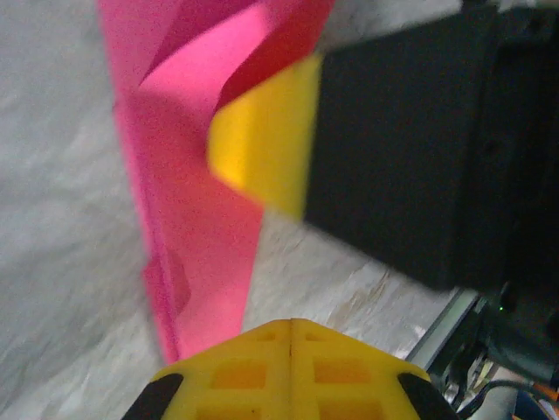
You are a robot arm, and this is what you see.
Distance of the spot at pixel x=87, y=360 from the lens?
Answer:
It's about 90 mm away.
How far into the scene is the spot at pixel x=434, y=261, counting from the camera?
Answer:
Depth: 68 mm.
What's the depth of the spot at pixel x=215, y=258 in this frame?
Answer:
I'd estimate 110 mm.
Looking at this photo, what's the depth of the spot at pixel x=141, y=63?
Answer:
About 83 mm from the camera.
